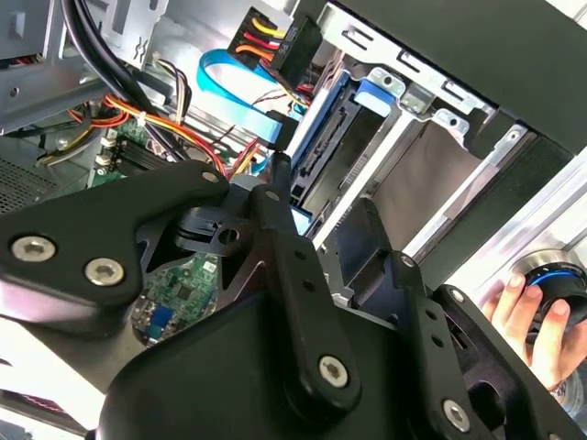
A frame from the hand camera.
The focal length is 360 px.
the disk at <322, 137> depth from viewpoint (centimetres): 18.1
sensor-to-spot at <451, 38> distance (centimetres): 13.3
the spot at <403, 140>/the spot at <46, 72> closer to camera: spot at <46, 72>
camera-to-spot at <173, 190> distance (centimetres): 9.7
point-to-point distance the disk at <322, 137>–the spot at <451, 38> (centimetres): 7.0
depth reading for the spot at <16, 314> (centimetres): 6.2
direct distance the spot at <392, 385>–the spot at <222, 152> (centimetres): 29.6
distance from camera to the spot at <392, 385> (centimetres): 7.7
